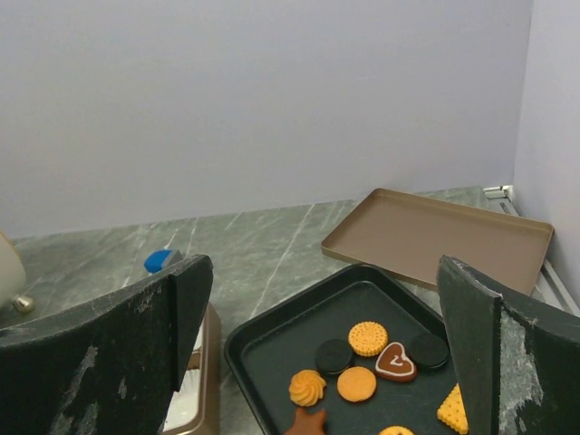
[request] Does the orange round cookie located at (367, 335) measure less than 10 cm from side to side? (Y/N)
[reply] Y
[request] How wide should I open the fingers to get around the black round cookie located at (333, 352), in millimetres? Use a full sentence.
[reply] To fit around the black round cookie located at (333, 352), the fingers should spread 45 mm.
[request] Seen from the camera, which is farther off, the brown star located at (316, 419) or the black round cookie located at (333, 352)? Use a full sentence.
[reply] Out of the brown star located at (316, 419) and the black round cookie located at (333, 352), the one further from the camera is the black round cookie.
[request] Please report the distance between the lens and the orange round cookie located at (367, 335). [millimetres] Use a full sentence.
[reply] The orange round cookie located at (367, 335) appears at a camera distance of 487 mm.
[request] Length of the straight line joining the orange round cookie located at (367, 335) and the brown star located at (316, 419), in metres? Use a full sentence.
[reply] The actual distance between the orange round cookie located at (367, 335) and the brown star located at (316, 419) is close to 0.118 m.
